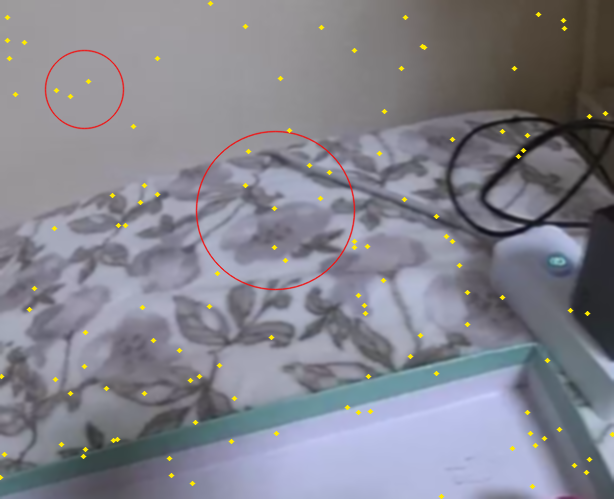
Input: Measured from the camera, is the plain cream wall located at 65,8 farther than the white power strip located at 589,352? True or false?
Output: True.
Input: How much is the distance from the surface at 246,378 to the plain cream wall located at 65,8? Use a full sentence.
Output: The straight-line distance between the surface at 246,378 and the plain cream wall located at 65,8 is 36.1 centimeters.
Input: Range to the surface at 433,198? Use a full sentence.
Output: Seen from the camera, the surface at 433,198 lies at a depth of 37.2 centimeters.
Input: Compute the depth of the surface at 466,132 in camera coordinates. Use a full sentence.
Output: In camera coordinates, the surface at 466,132 has a depth of 44.1 centimeters.
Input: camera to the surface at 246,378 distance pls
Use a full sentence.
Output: The distance from the camera to the surface at 246,378 is 27.4 centimeters.
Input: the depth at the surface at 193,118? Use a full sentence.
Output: Along the camera's viewing axis, the surface at 193,118 is 47.3 centimeters out.
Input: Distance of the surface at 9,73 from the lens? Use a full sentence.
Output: The camera sees the surface at 9,73 at a depth of 42.1 centimeters.
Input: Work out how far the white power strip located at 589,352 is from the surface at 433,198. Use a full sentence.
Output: The 3D distance between the white power strip located at 589,352 and the surface at 433,198 comes to 17.7 centimeters.
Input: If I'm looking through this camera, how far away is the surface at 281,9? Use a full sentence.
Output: The depth of the surface at 281,9 is 43.2 centimeters.
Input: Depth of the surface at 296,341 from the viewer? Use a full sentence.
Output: The surface at 296,341 lies at roughly 28.9 centimeters from the camera.
